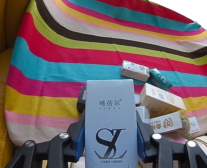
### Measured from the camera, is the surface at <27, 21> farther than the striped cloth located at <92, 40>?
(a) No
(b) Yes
a

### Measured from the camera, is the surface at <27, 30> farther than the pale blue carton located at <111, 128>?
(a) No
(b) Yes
b

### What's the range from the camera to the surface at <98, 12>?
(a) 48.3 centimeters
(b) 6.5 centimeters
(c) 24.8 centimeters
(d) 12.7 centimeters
a

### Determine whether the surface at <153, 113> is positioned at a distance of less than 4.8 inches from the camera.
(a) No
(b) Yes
a

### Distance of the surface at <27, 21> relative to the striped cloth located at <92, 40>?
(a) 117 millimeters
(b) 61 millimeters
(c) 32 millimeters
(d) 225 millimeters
d

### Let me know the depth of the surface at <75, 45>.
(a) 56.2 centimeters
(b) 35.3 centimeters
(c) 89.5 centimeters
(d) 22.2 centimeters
b

